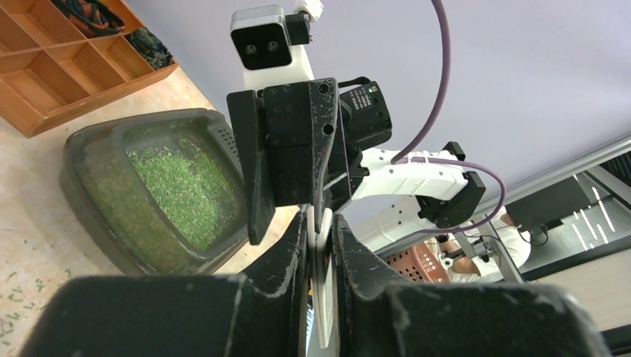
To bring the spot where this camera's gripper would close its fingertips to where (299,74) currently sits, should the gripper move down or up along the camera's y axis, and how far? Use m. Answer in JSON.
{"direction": "up", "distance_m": 0.108}

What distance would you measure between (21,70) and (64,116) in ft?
0.311

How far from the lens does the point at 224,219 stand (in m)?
0.640

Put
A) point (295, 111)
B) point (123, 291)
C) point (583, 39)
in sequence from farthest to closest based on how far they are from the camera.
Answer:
point (583, 39) > point (295, 111) > point (123, 291)

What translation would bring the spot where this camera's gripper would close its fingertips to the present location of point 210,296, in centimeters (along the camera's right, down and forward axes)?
(-1.3, -0.5, -11.1)

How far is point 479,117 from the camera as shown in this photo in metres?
0.808

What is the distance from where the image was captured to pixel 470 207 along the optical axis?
1.649 ft

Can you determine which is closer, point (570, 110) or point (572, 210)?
point (570, 110)

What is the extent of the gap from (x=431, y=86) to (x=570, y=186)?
1.749ft

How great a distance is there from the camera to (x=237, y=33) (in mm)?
240

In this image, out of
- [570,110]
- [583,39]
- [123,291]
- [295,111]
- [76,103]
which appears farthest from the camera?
[570,110]

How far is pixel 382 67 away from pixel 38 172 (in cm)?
69.0

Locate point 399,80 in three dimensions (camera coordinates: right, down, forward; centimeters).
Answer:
(19.5, -24.2, 79.3)

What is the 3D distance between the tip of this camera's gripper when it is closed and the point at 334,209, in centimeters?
10.2

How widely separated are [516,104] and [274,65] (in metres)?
0.733

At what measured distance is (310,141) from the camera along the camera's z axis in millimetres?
264

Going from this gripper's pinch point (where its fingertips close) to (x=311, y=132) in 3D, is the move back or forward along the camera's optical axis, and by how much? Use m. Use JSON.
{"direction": "forward", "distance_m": 0.114}

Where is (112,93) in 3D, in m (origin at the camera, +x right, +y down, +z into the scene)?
(-0.341, -0.140, 0.522)

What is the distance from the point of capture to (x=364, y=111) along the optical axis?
33.2 cm

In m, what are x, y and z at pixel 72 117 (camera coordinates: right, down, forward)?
(-0.370, -0.090, 0.473)

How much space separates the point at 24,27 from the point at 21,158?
0.198 metres

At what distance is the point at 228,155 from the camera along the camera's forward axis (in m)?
0.650

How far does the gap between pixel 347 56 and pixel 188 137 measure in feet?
1.379

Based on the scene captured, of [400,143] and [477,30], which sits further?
[400,143]

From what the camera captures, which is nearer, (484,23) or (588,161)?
(484,23)

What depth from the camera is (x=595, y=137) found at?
0.789 meters

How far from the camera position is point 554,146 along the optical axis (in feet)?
2.668
